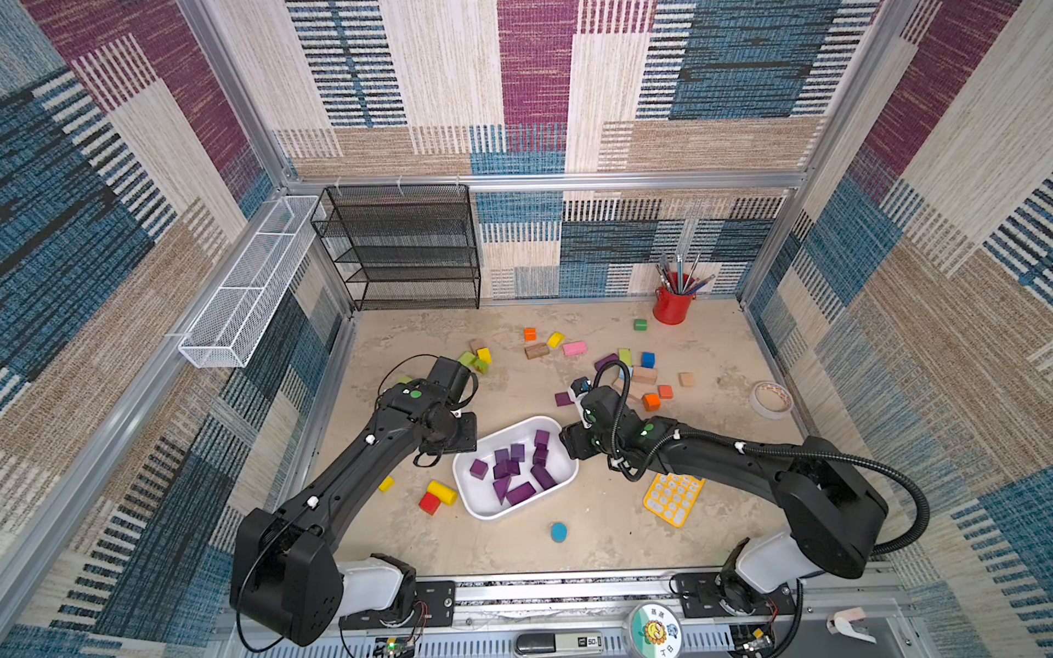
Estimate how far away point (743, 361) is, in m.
1.10
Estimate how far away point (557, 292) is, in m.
1.25
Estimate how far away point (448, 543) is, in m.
0.82
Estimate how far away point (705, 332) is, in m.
1.16
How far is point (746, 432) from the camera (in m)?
0.96
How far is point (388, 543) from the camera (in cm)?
82.2
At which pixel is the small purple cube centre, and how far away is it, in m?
(478, 469), 0.896 m
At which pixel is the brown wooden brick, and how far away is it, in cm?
(536, 350), 110.6 cm
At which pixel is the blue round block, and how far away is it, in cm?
(559, 532), 81.3 cm
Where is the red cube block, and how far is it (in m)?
(430, 503), 0.859 m
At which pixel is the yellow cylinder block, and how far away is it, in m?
(446, 495), 0.860 m
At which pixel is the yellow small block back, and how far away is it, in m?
(556, 338), 1.141 m
